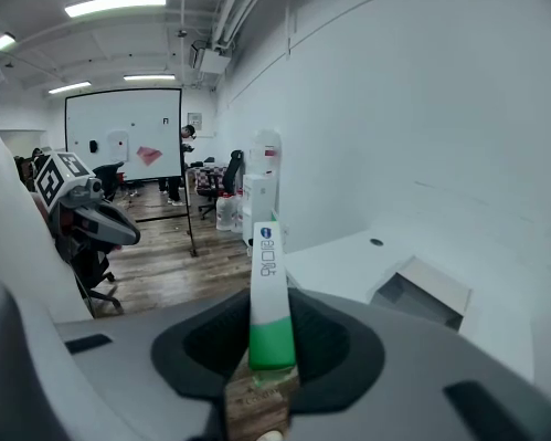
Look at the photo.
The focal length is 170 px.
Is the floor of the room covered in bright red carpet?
No, the floor looks like wooden planks.
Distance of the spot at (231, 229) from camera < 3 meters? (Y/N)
Y
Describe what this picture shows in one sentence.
A gripper holds a slim white and green box in a white-walled room with a wooden floor, a whiteboard, office chairs and an open box on a white surface.
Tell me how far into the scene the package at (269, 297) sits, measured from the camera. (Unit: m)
About 0.10 meters
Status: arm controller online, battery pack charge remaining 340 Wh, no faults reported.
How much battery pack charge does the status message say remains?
The status message says 340 Wh remains.
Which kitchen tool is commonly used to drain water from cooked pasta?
A colander
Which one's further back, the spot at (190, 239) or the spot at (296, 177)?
The spot at (190, 239)
